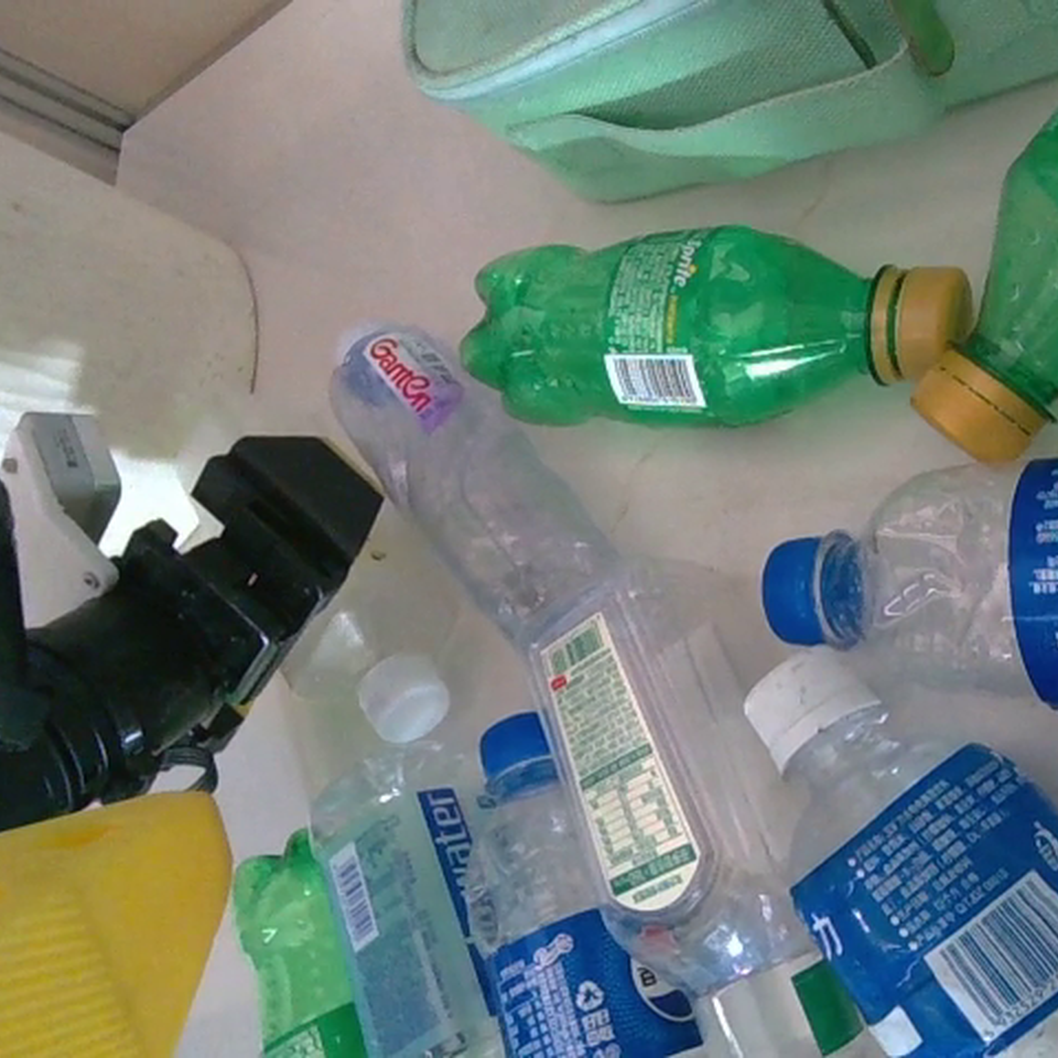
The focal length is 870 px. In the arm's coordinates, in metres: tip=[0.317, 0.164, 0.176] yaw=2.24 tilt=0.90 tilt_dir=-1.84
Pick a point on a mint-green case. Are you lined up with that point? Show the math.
Mint-green case: at (638, 98)
Where the gripper would land, going straight down: (974, 779)
Error right in the image ≈ -0.082 m
Error up in the image ≈ 0.198 m
Image right, in the arm's axes = (cos(yaw), sin(yaw)) = (cos(2.24), sin(2.24)) = (-0.620, 0.784)
Image up, in the arm's axes = (-sin(yaw), cos(yaw)) = (-0.784, -0.620)
Move = error right × image right + error up × image up = -0.082 × (-0.620, 0.784) + 0.198 × (-0.784, -0.620) = (-0.104, -0.187) m
New position = tip + move = (0.317, 0.164) + (-0.104, -0.187) = (0.213, -0.023) m
Length of the move = √((-0.104)² + (-0.187)²) = 0.214 m
Lined up (within 0.02 m)? 0.214 ≥ 0.02, so no
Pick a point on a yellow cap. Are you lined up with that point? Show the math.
Yellow cap: at (957, 397)
Where the gripper would land, going straight down: (974, 779)
Error right in the image ≈ 0.002 m
Error up in the image ≈ 0.086 m
Image right, in the arm's axes = (cos(yaw), sin(yaw)) = (cos(2.24), sin(2.24)) = (-0.620, 0.784)
Image up, in the arm's axes = (-sin(yaw), cos(yaw)) = (-0.784, -0.620)
Move = error right × image right + error up × image up = 0.002 × (-0.620, 0.784) + 0.086 × (-0.784, -0.620) = (-0.069, -0.052) m
New position = tip + move = (0.317, 0.164) + (-0.069, -0.052) = (0.248, 0.112) m
Length of the move = √((-0.069)² + (-0.052)²) = 0.086 m
Lined up (within 0.02 m)? 0.086 ≥ 0.02, so no
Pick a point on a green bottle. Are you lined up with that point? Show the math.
Green bottle: at (706, 325)
Where the gripper would land, going straight down: (974, 779)
Error right in the image ≈ -0.061 m
Error up in the image ≈ 0.118 m
Image right, in the arm's axes = (cos(yaw), sin(yaw)) = (cos(2.24), sin(2.24)) = (-0.620, 0.784)
Image up, in the arm's axes = (-sin(yaw), cos(yaw)) = (-0.784, -0.620)
Move = error right × image right + error up × image up = -0.061 × (-0.620, 0.784) + 0.118 × (-0.784, -0.620) = (-0.055, -0.121) m
New position = tip + move = (0.317, 0.164) + (-0.055, -0.121) = (0.262, 0.043) m
Length of the move = √((-0.055)² + (-0.121)²) = 0.133 m
Lined up (within 0.02 m)? 0.133 ≥ 0.02, so no
